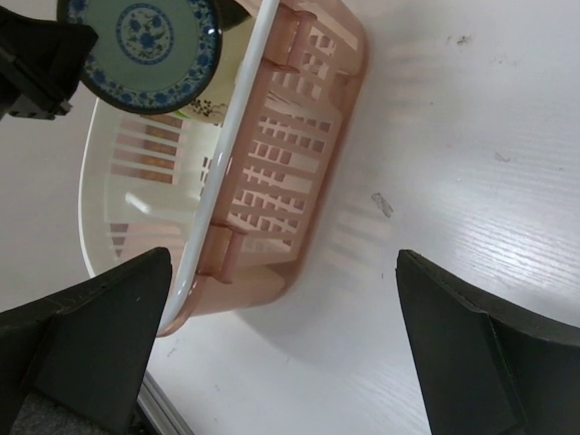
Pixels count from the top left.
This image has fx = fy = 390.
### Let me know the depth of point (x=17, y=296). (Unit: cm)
71.5 cm

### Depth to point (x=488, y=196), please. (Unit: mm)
319 mm

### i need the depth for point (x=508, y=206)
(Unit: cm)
30.7 cm

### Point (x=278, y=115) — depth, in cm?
34.0 cm

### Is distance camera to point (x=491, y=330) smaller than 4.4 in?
yes

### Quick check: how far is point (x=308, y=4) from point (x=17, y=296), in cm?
71.8 cm

